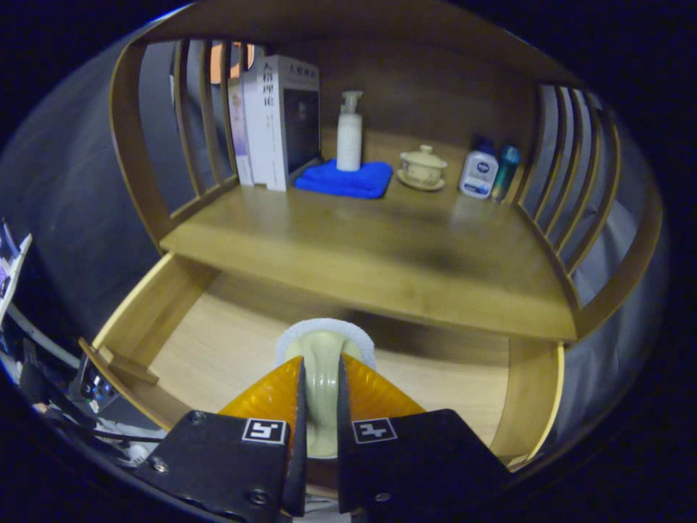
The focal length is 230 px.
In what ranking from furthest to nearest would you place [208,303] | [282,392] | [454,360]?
1. [208,303]
2. [454,360]
3. [282,392]

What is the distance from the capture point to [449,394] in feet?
0.719

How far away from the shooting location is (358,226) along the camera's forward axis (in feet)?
0.893

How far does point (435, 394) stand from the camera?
220 millimetres

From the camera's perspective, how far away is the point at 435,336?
28.5 cm

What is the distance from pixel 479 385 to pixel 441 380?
0.200 ft

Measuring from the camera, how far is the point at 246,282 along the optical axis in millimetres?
331

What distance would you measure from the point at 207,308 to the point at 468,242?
371 mm

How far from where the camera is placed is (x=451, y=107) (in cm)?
29.6

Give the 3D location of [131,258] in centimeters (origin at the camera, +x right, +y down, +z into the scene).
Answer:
(-114.2, -2.7, 82.8)

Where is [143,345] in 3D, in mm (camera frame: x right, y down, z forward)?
(-260, 125, 191)

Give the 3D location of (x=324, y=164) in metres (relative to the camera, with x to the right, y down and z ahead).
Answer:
(-0.041, -0.207, 0.399)

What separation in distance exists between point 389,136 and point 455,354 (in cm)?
42.7

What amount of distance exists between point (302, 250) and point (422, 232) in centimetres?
14.4

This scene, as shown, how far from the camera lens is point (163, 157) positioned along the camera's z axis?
70.2 centimetres

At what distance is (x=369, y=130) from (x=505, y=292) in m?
0.382

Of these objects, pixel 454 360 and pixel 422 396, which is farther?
pixel 454 360

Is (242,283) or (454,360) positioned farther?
(242,283)

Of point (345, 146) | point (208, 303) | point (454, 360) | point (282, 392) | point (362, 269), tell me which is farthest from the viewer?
point (345, 146)

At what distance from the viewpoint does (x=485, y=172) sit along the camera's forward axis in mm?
341

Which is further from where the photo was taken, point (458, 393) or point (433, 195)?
point (433, 195)

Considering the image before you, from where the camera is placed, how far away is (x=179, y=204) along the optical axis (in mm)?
918

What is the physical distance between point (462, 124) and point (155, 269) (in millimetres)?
550
